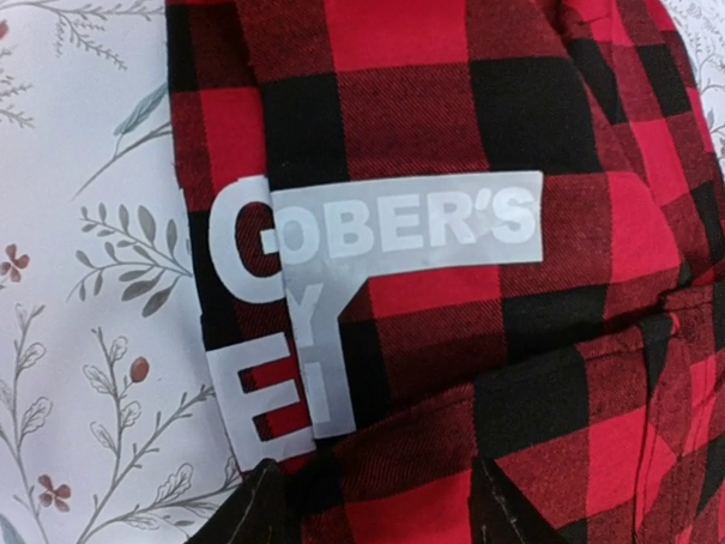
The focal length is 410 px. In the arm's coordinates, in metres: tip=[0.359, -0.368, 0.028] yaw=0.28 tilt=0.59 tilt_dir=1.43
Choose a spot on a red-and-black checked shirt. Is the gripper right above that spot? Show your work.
Red-and-black checked shirt: pixel (597, 367)
Where the gripper would land: (376, 476)
Error right in the image ≈ 0.070 m
Error up in the image ≈ 0.024 m
Image right, in the arm's axes = (cos(yaw), sin(yaw)) = (cos(0.28), sin(0.28)) = (0.961, 0.276)
Image up, in the arm's axes = (-sin(yaw), cos(yaw)) = (-0.276, 0.961)
Move = error right · image right + error up · image up = 0.070 · (0.961, 0.276) + 0.024 · (-0.276, 0.961) = (0.061, 0.042) m
New position = tip + move = (0.359, -0.368) + (0.061, 0.042) = (0.420, -0.326) m
Distance to move = √(0.061² + 0.042²) = 0.074 m
Lined up (within 0.02 m)? 0.074 ≥ 0.02, so no
